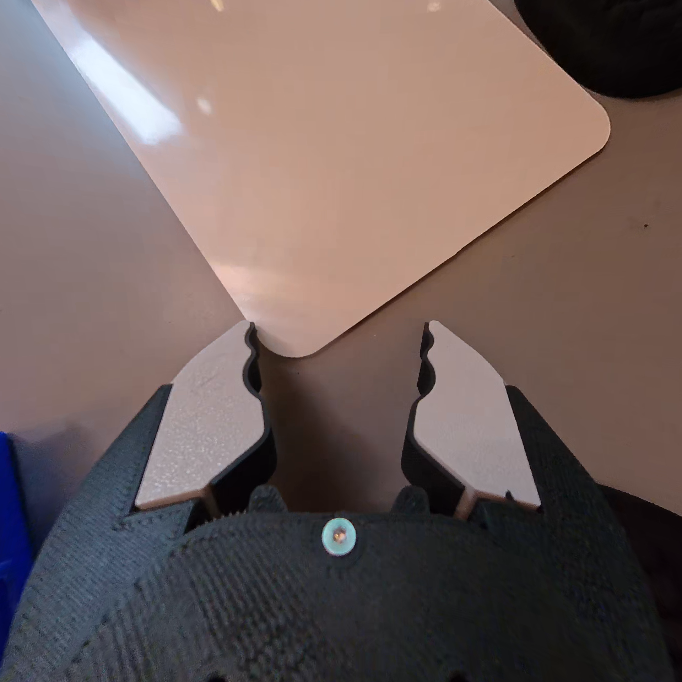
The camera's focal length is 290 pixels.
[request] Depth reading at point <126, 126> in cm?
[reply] 16.7
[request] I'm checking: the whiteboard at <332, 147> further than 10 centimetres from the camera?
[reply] Yes
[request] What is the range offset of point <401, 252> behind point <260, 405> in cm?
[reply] 7.0
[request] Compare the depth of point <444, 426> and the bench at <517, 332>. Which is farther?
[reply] bench at <517, 332>
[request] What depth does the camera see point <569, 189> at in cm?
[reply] 15.6
